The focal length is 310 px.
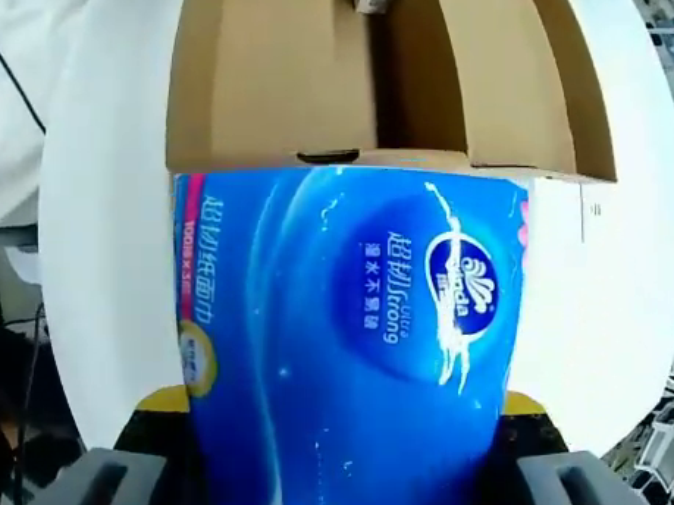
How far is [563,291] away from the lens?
0.919 ft

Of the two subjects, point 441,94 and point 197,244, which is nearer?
point 197,244

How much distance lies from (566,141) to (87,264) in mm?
414

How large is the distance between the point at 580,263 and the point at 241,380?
1.253 feet

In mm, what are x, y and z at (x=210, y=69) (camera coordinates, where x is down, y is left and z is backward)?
(-145, 100, -200)

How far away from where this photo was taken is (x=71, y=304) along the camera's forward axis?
197 mm

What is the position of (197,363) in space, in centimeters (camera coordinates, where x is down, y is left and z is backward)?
(2.6, 3.2, -6.3)

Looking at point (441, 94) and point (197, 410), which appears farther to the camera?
point (441, 94)

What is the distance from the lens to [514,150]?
164mm

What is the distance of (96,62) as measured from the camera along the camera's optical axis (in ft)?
0.598

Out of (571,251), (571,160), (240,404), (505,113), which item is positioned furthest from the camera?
(571,251)

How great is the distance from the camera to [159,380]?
21.6 cm

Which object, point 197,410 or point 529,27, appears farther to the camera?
point 529,27

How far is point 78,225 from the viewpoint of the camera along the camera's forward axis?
195mm

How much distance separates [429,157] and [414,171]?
0.090 meters

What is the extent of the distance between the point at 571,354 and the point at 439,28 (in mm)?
385

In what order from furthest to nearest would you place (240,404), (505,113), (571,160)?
(571,160) → (505,113) → (240,404)

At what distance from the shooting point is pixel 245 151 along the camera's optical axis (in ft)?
0.701

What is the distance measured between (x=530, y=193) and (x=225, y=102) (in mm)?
290

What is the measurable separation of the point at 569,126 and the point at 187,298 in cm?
29.3

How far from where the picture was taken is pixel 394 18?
202mm

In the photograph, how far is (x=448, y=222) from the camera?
0.200 ft

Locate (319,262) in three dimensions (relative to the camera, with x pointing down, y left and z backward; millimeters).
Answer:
(2, 3, -62)
